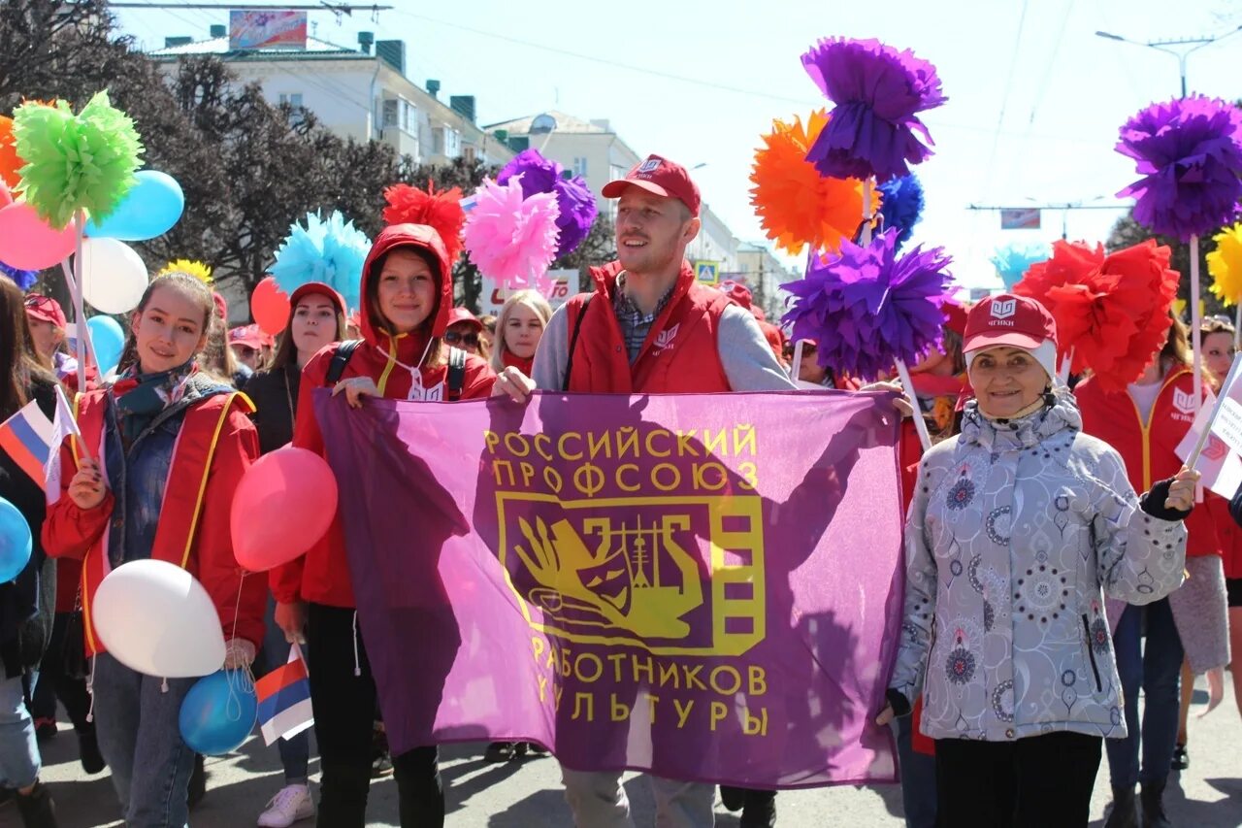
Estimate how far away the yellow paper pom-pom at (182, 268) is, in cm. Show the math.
Edges: (159, 270), (213, 279)
Real size: about 26.6 cm
Apparent size = sqrt((213 - 159)^2 + (279 - 270)^2) = 55 px
Focal length: about 1300 px
Depth = focal length * real size / apparent size = 1300 * 26.6 / 55 = 628.7 cm
